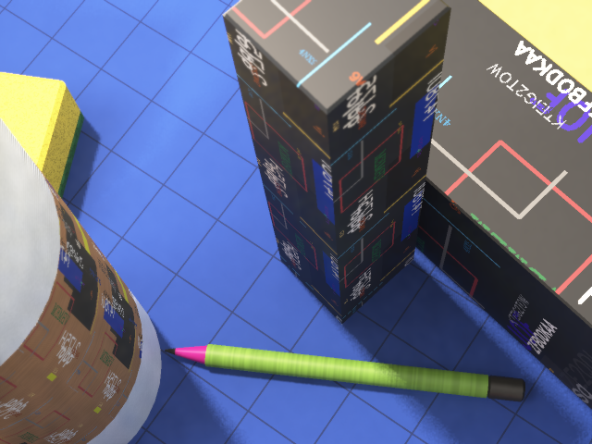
Prompt: Give me the depth of the spot at x=314, y=262.
Response: 387mm

Prompt: Let me check the distance from the pen @ x=355, y=371 to the box @ x=341, y=131.
Response: 177mm

Prompt: From the camera, how far is the box @ x=341, y=131?
Response: 263mm

Prompt: What's the camera depth reading for the spot at x=101, y=284?
Response: 335mm

Prompt: When you look at this photo, can you tell me which of the two, the spot at x=450, y=80 or the spot at x=222, y=162, is positioned farther away from the camera that took it?
Response: The spot at x=222, y=162

Prompt: what depth is the pen @ x=355, y=371 at
Response: 419mm

